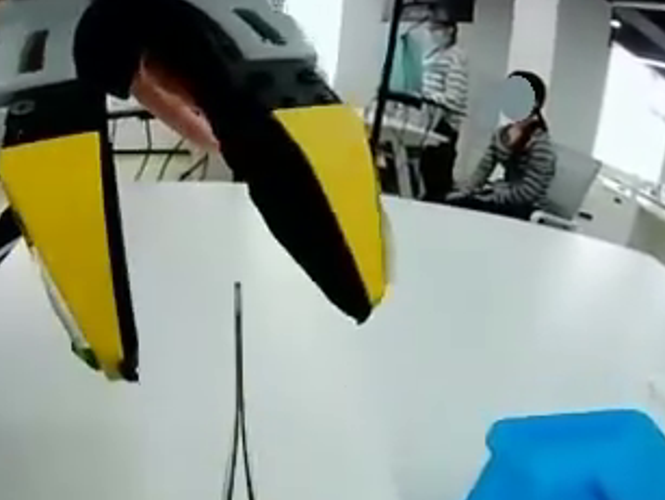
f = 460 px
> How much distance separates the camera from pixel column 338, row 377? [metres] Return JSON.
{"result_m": 0.262}
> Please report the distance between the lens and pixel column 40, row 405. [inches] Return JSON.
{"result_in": 7.4}
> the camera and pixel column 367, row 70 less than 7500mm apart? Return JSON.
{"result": true}
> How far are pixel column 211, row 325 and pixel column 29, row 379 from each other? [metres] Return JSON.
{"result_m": 0.122}
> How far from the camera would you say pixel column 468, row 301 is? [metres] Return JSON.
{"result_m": 0.401}
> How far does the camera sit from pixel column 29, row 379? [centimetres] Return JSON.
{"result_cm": 20.5}
